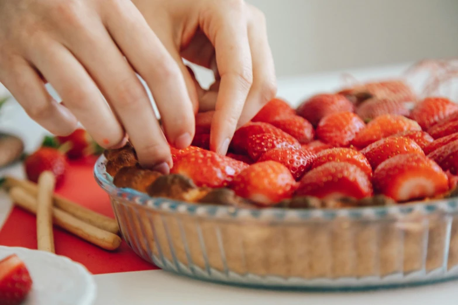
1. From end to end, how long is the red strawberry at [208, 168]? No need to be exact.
4 centimeters
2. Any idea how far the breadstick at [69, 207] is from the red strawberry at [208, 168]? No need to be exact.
13 centimeters
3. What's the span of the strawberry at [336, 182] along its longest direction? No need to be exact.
4 centimeters
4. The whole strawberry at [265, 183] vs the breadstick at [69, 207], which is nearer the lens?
the whole strawberry
